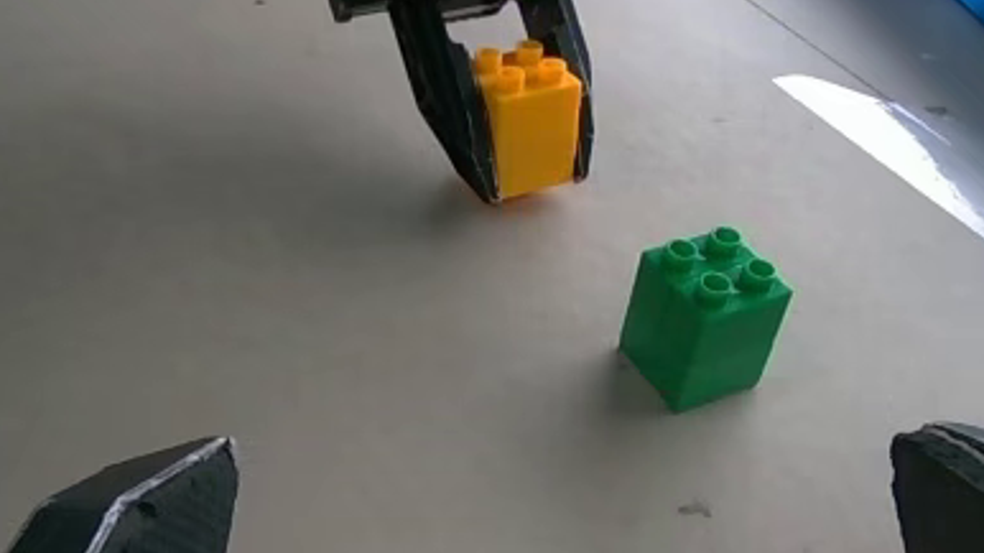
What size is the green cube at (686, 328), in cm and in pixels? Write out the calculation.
True size ≈ 4.6 cm
Endpoints: (640, 368), (767, 261)
Size in the image = √((767 - 640)² + (368 - 261)²) = 166 px
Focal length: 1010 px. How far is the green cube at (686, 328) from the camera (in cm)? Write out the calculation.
Distance = focal length · true size / size in the image = 1010 · 4.6 / 166 = 28.0 cm
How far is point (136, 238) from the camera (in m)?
0.311
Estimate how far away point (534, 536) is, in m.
0.248
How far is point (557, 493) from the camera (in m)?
0.258
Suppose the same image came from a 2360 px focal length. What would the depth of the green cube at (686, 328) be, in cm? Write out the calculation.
Distance = focal length · true size / size in the image = 2360 · 4.6 / 166 = 65.4 cm
